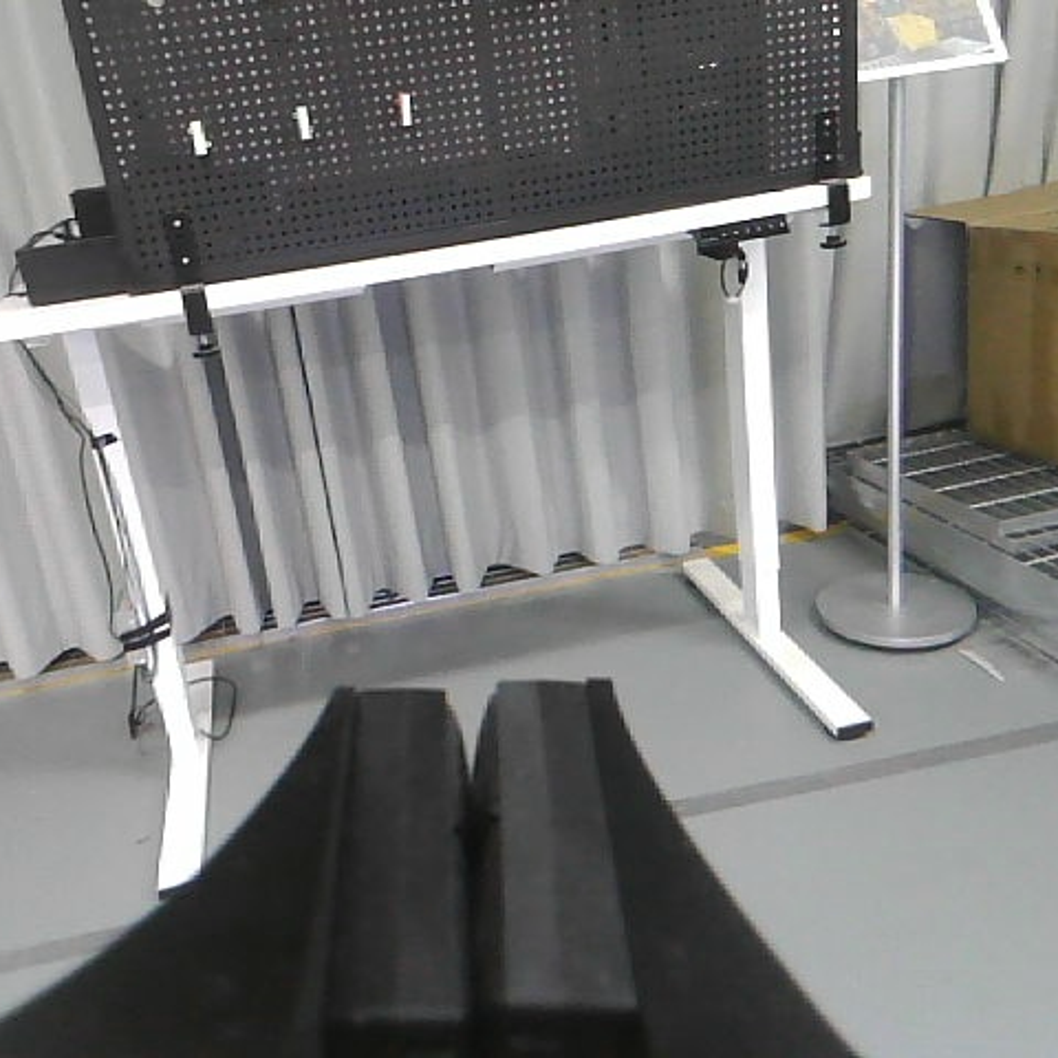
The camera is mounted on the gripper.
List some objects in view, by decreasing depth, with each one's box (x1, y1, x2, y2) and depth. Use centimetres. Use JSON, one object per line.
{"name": "metal sign stand", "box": [816, 79, 976, 650], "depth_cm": 199.7}
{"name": "black box", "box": [15, 236, 130, 306], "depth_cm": 136.6}
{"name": "black pegboard", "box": [64, 0, 860, 289], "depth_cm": 133.6}

